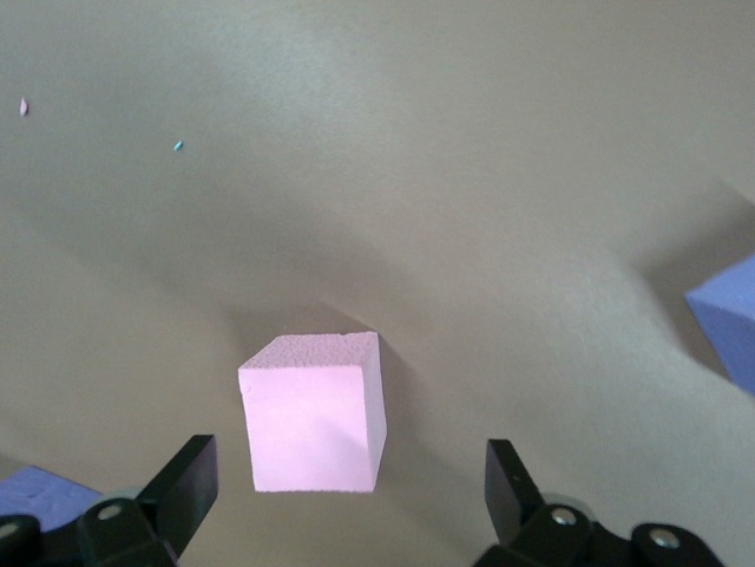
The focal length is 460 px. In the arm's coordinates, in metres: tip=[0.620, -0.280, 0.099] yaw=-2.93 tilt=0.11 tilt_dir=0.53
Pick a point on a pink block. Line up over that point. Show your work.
Pink block: at (310, 386)
Where the gripper would land: (370, 409)
Offset right in the image ~ -0.026 m
Offset up in the image ~ 0.013 m
Image right, in the arm's axes = (cos(yaw), sin(yaw)) = (cos(-2.93), sin(-2.93)) = (-0.978, -0.210)
Image up, in the arm's axes = (-sin(yaw), cos(yaw)) = (0.210, -0.978)
Move = offset right * image right + offset up * image up = -0.026 * (-0.978, -0.210) + 0.013 * (0.210, -0.978) = (0.028, -0.007) m
New position = tip + move = (0.620, -0.280) + (0.028, -0.007) = (0.648, -0.287) m
Length of the move = sqrt(0.028**2 + (-0.007)**2) = 0.029 m
Lined up before moving (within 0.02 m)? 0.029 >= 0.02, so no
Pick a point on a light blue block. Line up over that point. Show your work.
Light blue block: at (722, 304)
Where the gripper would land: (370, 409)
Offset right in the image ~ 0.164 m
Offset up in the image ~ 0.046 m
Image right, in the arm's axes = (cos(yaw), sin(yaw)) = (cos(-2.93), sin(-2.93)) = (-0.978, -0.210)
Image up, in the arm's axes = (-sin(yaw), cos(yaw)) = (0.210, -0.978)
Move = offset right * image right + offset up * image up = 0.164 * (-0.978, -0.210) + 0.046 * (0.210, -0.978) = (-0.151, -0.079) m
New position = tip + move = (0.620, -0.280) + (-0.151, -0.079) = (0.469, -0.359) m
Length of the move = sqrt((-0.151)**2 + (-0.079)**2) = 0.170 m
Lined up before moving (within 0.02 m)? 0.170 >= 0.02, so no
